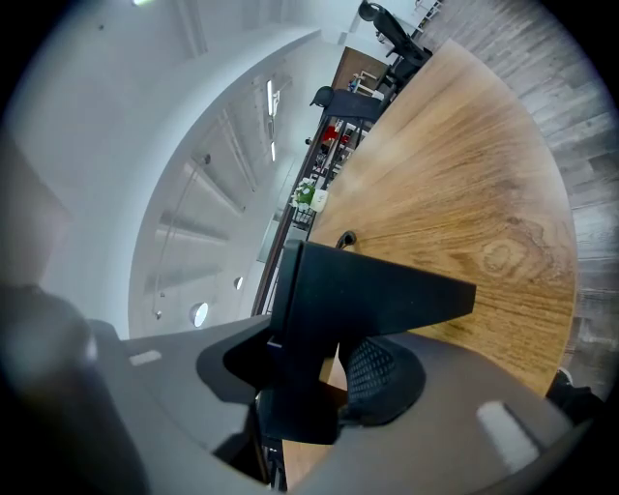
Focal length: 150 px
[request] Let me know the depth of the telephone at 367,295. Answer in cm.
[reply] The distance between the lens and the telephone at 367,295 is 7.0 centimeters.
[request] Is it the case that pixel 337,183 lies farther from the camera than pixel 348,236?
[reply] Yes
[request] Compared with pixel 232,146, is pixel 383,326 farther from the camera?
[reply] No
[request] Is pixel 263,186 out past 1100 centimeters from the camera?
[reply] No
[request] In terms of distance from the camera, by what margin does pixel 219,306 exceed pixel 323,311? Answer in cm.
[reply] The offset in depth of pixel 219,306 relative to pixel 323,311 is 541.2 centimeters.
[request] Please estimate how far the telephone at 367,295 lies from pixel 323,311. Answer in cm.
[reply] Measured in 3D, the distance from the telephone at 367,295 to pixel 323,311 is 2.4 centimeters.
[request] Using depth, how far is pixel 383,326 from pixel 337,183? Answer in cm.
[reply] The Euclidean distance from pixel 383,326 to pixel 337,183 measures 69.6 centimeters.
